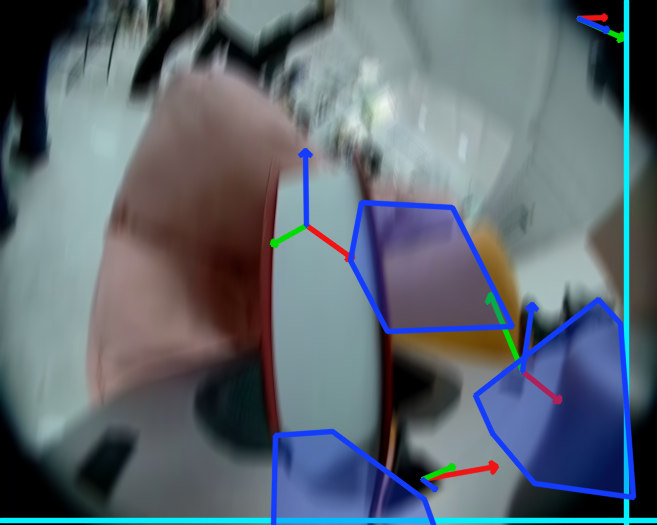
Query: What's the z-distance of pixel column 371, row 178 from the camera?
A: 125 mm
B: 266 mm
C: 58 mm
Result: B
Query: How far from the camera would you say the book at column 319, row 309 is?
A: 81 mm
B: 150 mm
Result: A
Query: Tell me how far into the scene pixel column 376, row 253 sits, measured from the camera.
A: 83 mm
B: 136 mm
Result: A
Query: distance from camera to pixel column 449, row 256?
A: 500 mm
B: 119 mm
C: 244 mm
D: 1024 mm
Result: C
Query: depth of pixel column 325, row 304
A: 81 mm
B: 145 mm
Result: A
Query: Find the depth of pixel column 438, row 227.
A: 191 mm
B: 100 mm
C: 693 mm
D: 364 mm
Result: D
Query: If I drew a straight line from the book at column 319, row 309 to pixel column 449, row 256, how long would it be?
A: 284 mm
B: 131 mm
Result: A
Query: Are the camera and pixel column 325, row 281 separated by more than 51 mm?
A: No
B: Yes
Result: B
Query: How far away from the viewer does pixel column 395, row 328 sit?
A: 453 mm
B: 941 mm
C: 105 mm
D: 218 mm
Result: D
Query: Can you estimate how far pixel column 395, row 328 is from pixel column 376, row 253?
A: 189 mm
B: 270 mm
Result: A
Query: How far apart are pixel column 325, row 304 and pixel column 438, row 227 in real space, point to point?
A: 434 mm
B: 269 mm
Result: A
